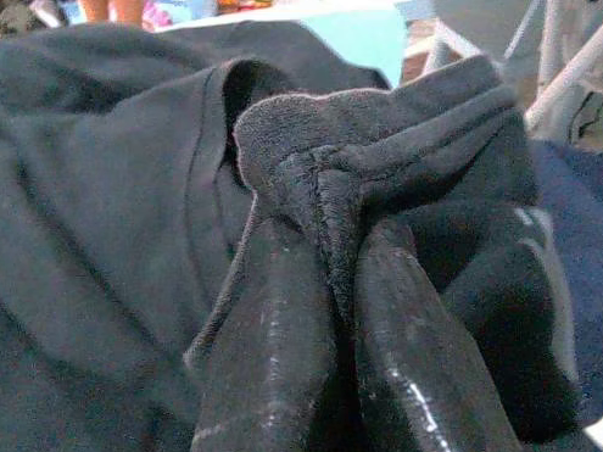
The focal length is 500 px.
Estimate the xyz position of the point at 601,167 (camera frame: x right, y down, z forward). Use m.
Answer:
(0.169, -0.033, 0.280)

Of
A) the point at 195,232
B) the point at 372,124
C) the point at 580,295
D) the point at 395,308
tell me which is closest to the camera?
the point at 395,308

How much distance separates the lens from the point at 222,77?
8.46 inches

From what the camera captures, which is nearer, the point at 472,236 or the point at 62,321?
the point at 472,236

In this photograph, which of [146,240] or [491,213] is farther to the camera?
[146,240]

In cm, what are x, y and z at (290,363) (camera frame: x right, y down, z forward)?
(-0.1, 1.5, 5.5)

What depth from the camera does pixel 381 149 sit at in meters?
0.09

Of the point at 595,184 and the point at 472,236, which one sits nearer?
the point at 472,236

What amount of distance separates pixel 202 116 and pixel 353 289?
0.16 meters

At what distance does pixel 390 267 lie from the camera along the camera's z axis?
66 millimetres

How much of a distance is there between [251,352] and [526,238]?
75 mm

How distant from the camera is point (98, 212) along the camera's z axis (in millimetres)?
194

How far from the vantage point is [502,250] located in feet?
0.34

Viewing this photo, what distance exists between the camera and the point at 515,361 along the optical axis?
0.10 meters

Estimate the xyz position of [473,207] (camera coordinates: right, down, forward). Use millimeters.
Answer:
(38, -4, 111)

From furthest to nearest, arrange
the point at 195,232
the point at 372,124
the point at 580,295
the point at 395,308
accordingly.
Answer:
the point at 580,295 > the point at 195,232 > the point at 372,124 > the point at 395,308

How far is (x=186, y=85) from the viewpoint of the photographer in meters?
0.22

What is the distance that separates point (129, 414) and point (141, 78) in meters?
0.18

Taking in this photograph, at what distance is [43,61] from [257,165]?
0.788 ft

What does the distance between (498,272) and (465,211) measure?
17mm

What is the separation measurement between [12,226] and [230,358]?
17.3 centimetres

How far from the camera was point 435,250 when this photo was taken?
0.10 metres

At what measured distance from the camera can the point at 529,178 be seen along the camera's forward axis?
0.411 feet
